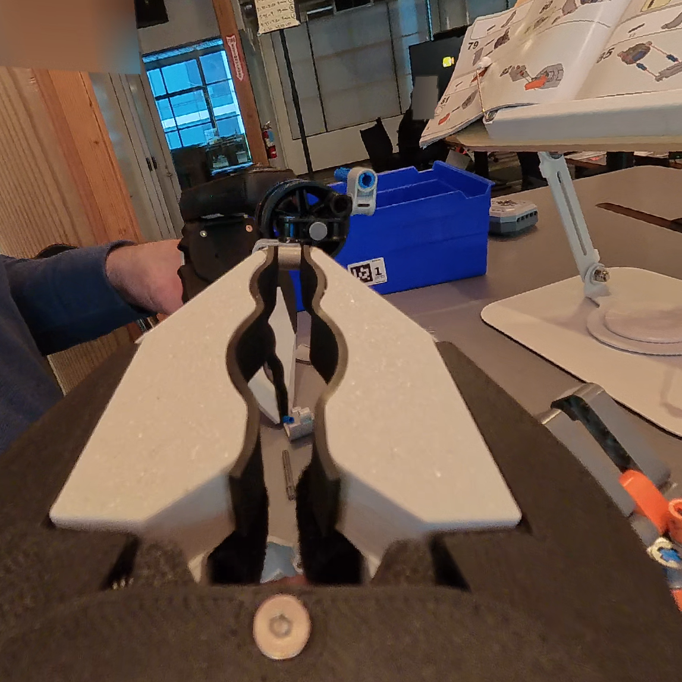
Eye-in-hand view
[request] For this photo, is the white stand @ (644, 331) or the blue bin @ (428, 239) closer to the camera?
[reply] The white stand.
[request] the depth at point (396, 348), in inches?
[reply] 3.8 inches.
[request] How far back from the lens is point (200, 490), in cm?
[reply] 6.7 centimetres.
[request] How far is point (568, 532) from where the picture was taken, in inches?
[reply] 2.7 inches.
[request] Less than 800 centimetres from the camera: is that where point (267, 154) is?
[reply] Yes.
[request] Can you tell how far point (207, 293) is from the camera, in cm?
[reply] 10.5 centimetres.
